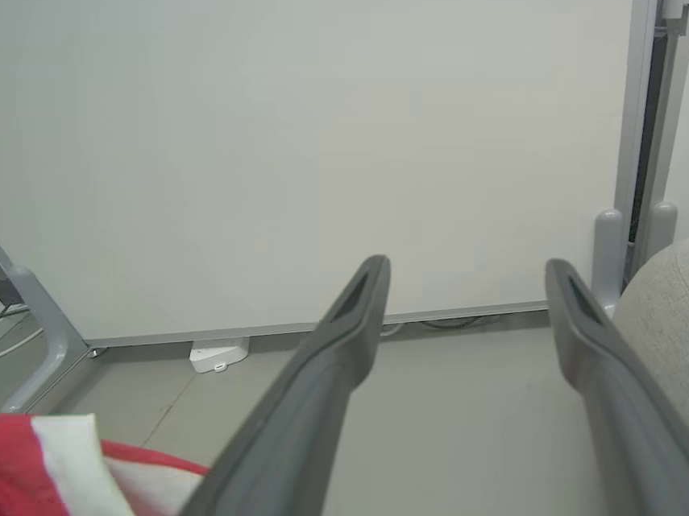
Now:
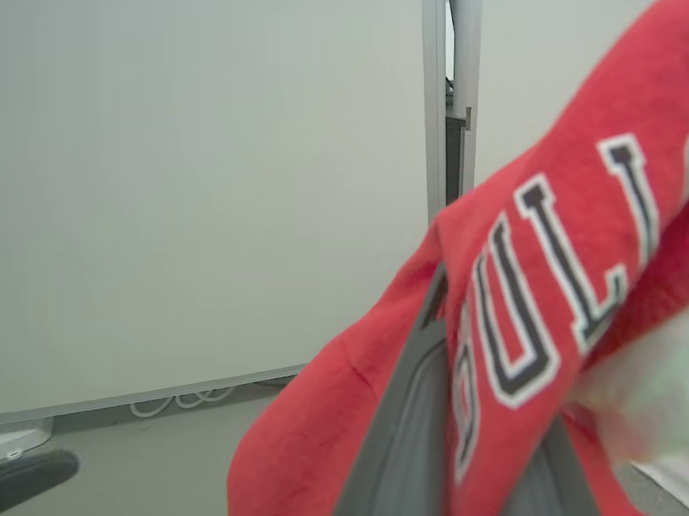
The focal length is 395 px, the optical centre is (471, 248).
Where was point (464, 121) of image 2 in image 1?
[678, 24]
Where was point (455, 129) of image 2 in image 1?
[662, 36]
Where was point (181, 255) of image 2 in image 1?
[363, 187]
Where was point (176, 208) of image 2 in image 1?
[360, 136]
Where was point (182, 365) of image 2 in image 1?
hidden
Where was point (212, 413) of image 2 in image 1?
[379, 347]
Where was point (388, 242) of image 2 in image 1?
[568, 179]
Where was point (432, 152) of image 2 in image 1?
[633, 66]
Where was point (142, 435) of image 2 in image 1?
hidden
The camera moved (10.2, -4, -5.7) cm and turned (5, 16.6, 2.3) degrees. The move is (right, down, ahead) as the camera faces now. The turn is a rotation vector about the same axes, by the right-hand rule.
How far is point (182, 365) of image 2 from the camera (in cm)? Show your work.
Match in image 1: hidden, so can't triangulate
Depth ≈ 61.4 cm
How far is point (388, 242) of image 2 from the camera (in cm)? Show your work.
Match in image 1: (568, 179)
Lens distortion: small
Corrected for the turn = (568, 179) rotated by (-5, -16.6, -2.3) degrees = (449, 214)
Disparity in x = 449 − 388 = 61 px
Pixels from centre = 449 − 471 = -22 px
Depth = (focal length × move right − pixels from centre × move ahead) ÷ disparity = (395 × 10.2 − (-22) × (-5.7)) ÷ 61 = (4029 − 125.4) ÷ 61 = 3903.6 ÷ 61 = 64.0 cm
